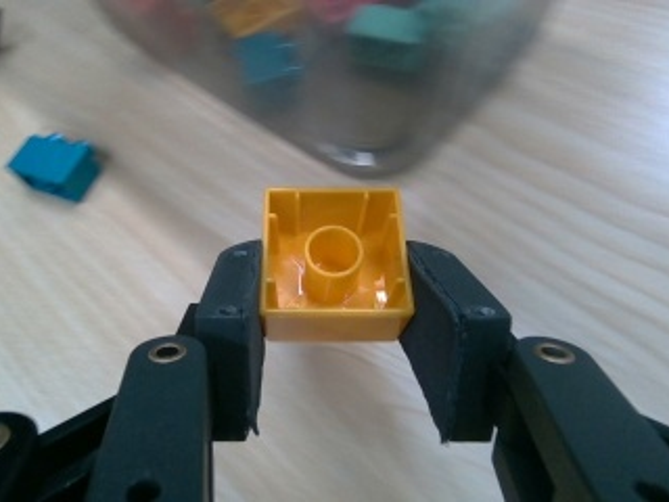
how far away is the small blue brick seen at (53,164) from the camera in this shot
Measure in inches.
7.4 inches

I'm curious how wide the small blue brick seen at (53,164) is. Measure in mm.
35 millimeters

